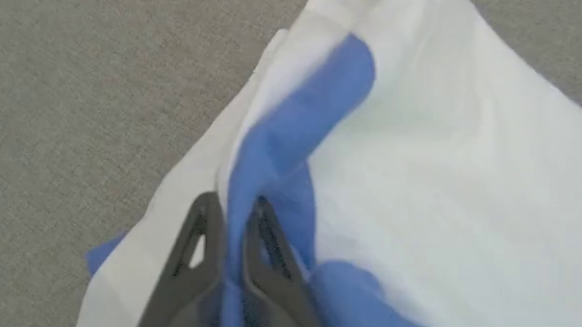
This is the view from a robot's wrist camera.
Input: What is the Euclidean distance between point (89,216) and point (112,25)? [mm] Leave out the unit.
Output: 113
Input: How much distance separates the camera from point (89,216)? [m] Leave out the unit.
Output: 0.203
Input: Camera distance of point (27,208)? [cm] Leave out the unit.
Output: 20.6
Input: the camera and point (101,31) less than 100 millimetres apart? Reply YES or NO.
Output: NO
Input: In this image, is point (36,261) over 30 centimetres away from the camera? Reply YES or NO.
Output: NO
